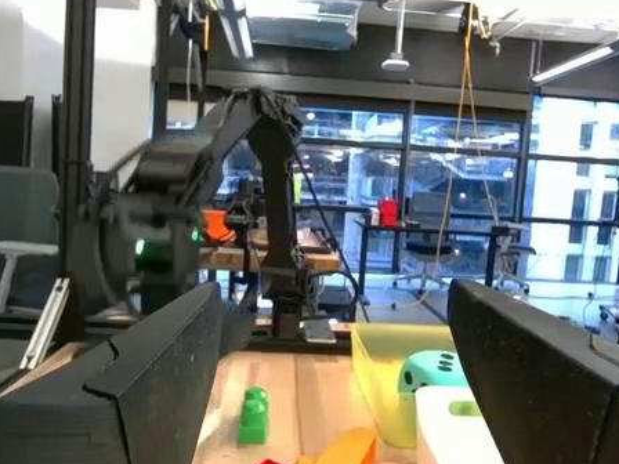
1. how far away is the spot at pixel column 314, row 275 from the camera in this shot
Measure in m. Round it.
0.80 meters
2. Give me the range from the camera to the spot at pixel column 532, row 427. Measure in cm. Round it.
8 centimeters
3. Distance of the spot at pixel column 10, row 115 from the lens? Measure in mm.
3378 millimeters
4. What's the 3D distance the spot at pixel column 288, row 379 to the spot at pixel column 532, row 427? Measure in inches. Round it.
24 inches
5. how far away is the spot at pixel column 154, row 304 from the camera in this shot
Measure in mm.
404 millimeters
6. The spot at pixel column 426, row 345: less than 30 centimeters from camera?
no
